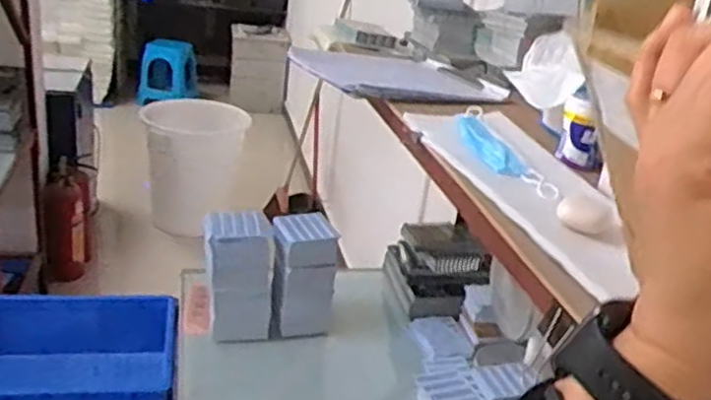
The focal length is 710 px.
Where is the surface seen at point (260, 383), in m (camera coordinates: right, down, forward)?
(-0.173, 0.334, 1.291)

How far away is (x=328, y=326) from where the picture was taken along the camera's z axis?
59.85 inches

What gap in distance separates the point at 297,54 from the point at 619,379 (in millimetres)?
970

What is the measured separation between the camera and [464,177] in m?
0.760

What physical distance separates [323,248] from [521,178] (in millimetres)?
754

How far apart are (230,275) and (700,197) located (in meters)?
1.286

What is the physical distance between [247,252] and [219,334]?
0.619 feet

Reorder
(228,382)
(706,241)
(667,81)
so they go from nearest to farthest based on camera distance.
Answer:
(706,241), (667,81), (228,382)

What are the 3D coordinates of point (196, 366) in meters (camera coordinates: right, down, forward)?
(-0.311, 0.325, 1.389)

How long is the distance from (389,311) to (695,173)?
144.3cm

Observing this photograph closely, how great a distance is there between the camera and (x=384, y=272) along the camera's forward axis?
1796 millimetres

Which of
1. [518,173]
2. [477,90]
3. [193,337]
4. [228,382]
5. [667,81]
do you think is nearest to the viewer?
[667,81]

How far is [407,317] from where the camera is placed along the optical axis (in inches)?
63.20

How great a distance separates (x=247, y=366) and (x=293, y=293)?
18.6 cm

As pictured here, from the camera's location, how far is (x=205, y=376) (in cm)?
135.1

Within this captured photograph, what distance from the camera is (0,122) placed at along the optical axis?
7.342 feet

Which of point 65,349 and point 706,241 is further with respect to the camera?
point 65,349

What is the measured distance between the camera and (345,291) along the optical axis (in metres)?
1.750

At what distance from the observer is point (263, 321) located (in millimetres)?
1487

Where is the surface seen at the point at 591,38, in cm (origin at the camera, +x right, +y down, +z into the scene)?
(11.8, -8.1, 35.5)

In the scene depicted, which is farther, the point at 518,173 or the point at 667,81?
the point at 518,173

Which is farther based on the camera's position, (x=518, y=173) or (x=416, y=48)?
(x=416, y=48)

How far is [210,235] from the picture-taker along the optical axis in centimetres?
141.0
